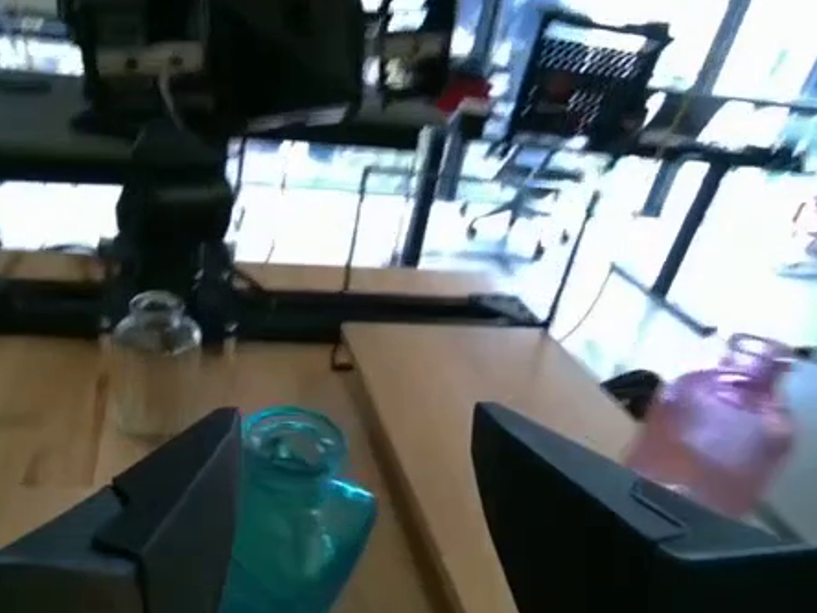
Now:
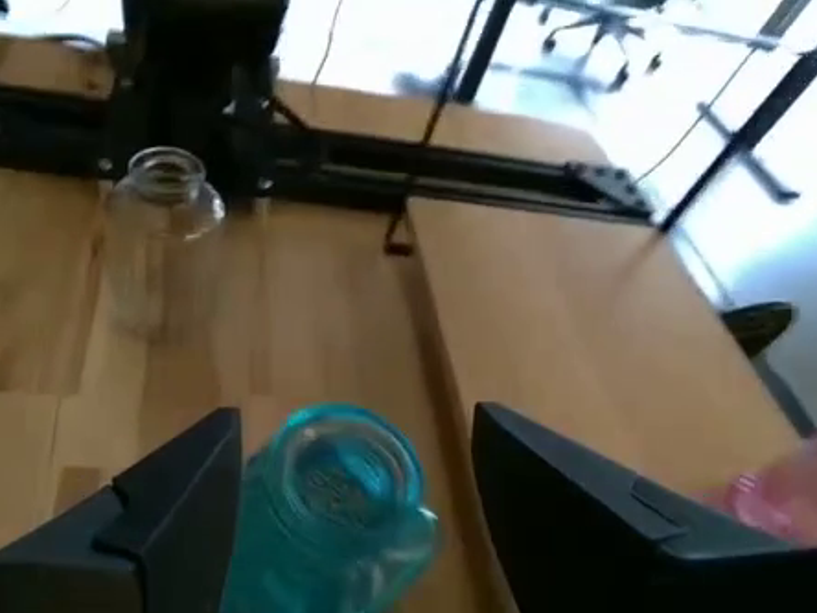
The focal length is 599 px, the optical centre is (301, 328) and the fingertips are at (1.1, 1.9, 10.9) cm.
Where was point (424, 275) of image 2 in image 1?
[362, 379]
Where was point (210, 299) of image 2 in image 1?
[194, 407]
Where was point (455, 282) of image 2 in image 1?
[385, 375]
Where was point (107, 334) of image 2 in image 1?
[114, 438]
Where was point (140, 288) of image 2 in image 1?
[140, 397]
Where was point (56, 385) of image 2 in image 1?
[74, 479]
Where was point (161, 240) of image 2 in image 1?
[153, 356]
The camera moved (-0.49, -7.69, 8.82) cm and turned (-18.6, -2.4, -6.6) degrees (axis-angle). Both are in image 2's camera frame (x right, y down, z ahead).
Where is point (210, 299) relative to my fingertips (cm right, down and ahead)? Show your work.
In image 1: (194, 407)
Lens distortion: small
With the camera's turn undone = (194, 407) rotated by (18.6, 2.4, 6.6) degrees = (222, 200)
Shift in y = 200 - 299 = -99 px
Pixels from centre = 200 - 328 = -128 px
Depth = (focal length * move down - pixels from centre * move ahead) / shift = (599 * (-7.69) - (-128) * 8.82) / (-99) = (-4606.31 - (-1128.96)) / (-99) = -3477.35 / (-99) = 35.1 cm
Right of the camera = (x - centre x) * depth / focal length = (210 - 301) * 35.1 / 599 = -5.3 cm
Down from the camera = (y - centre y) * depth / focal length = (299 - 328) * 35.1 / 599 = -1.7 cm
From the fingertips = (right, down, depth) - fingertips = (-5.3, -1.7, 35.1) - (1.1, 1.9, 10.9) = (-6.4, -3.6, 24.2) cm
Would closing now pinch that exact spot? no
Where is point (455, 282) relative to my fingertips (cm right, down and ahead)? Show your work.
In image 1: (385, 375)
Lens distortion: small
With the camera's turn undone = (385, 375) rotated by (18.6, 2.4, 6.6) degrees = (419, 189)
Shift in y = 189 - 282 = -93 px
Pixels from centre = 189 - 328 = -139 px
Depth = (focal length * move down - pixels from centre * move ahead) / shift = (599 * (-7.69) - (-139) * 8.82) / (-93) = (-4606.31 - (-1225.98)) / (-93) = -3380.33 / (-93) = 36.3 cm
Right of the camera = (x - centre x) * depth / focal length = (455 - 301) * 36.3 / 599 = 9.3 cm
Down from the camera = (y - centre y) * depth / focal length = (282 - 328) * 36.3 / 599 = -2.8 cm
From the fingertips = (right, down, depth) - fingertips = (9.3, -2.8, 36.3) - (1.1, 1.9, 10.9) = (8.2, -4.7, 25.4) cm
Would closing now pinch that exact spot? no
